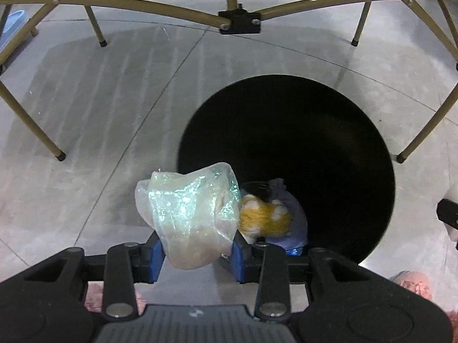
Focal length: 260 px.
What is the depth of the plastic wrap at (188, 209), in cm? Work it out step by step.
Actual size ≈ 5.0 cm
Edges: (184, 175), (197, 268)
Size in the image = √((197 - 184)² + (268 - 175)²) = 94 px
Depth = focal length · actual size / size in the image = 260 · 5.0 / 94 = 13.8 cm
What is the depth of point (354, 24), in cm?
72.4
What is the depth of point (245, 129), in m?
0.335
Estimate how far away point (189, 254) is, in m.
0.124
